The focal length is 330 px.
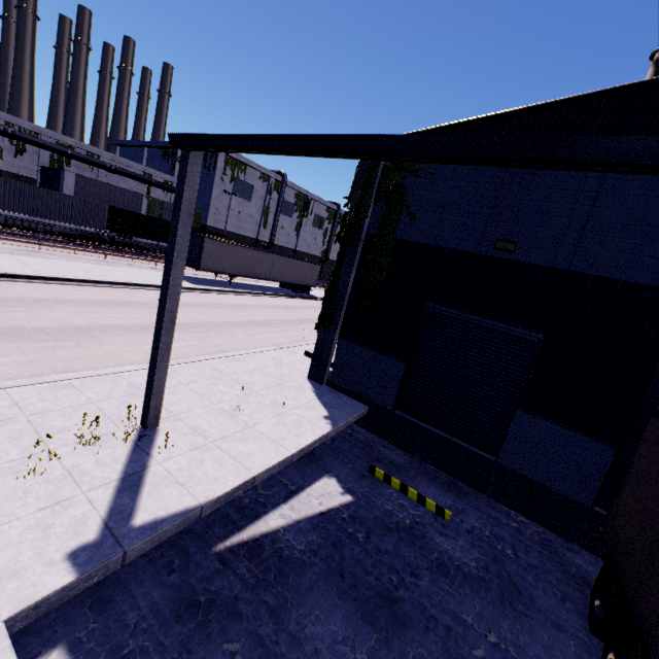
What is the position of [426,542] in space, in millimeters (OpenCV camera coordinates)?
(1992, 4353, 6746)

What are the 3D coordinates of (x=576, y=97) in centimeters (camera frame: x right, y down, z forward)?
(555, -523, 742)

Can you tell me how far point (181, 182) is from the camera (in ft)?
18.6

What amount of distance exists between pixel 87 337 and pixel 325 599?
10647mm

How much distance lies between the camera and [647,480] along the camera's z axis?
5.75 meters

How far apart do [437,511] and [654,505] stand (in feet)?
13.0

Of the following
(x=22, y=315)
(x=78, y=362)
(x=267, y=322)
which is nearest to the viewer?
(x=78, y=362)

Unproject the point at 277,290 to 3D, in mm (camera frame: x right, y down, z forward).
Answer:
(-5361, -3981, 33969)

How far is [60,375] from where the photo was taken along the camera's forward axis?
7637 millimetres

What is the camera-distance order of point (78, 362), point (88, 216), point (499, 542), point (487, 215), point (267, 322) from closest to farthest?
1. point (499, 542)
2. point (487, 215)
3. point (78, 362)
4. point (267, 322)
5. point (88, 216)

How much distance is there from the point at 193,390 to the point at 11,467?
3908 mm

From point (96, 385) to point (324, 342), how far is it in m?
6.36

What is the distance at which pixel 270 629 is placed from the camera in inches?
168

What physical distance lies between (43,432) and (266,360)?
7053mm

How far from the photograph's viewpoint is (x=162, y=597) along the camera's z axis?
14.0 ft

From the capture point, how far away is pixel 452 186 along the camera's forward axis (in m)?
8.92

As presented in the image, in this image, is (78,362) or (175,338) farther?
(175,338)

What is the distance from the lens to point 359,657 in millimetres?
4250

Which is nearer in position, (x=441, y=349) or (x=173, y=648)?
(x=173, y=648)

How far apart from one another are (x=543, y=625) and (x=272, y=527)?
16.0 feet

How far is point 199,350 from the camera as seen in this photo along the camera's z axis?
40.3 ft

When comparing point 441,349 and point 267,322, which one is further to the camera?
point 267,322

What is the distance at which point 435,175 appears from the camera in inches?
361
